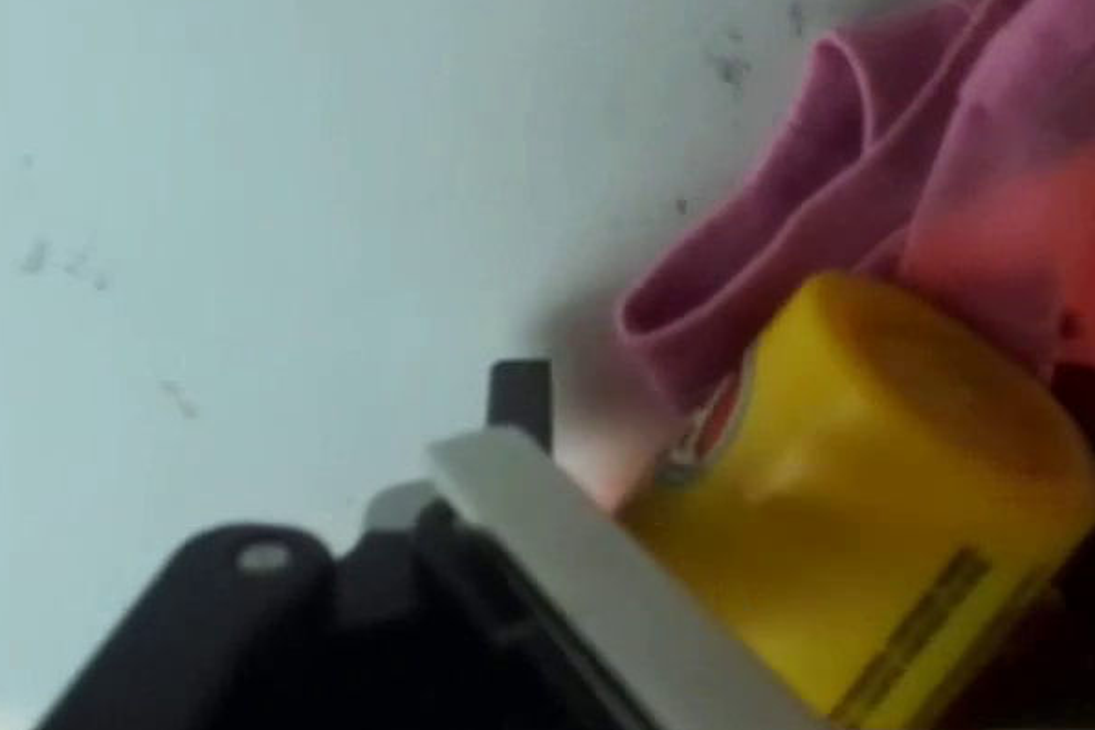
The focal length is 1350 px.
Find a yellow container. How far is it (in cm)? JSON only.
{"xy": [884, 485], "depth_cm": 13.1}
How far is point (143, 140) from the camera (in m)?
0.148
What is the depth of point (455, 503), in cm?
12.2
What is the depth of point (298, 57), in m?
0.146
